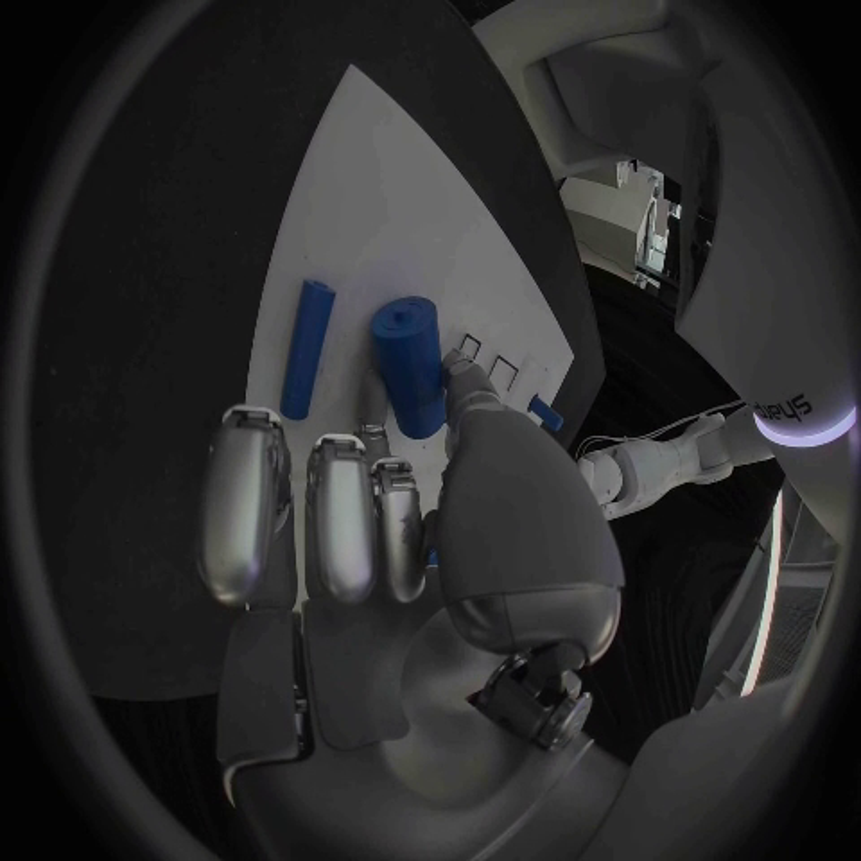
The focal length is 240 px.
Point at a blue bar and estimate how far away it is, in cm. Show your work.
Location: (309, 347)
Endpoints: (290, 418), (320, 282)
Apparent span = √((320 - 290)² + (418 - 282)²) = 139 px
Real span ≈ 5.0 cm
Depth = focal length × real span / apparent span = 240 × 5.0 / 139 = 8.6 cm
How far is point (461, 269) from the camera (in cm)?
13.7
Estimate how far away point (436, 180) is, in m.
0.100
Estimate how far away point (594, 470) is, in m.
0.364
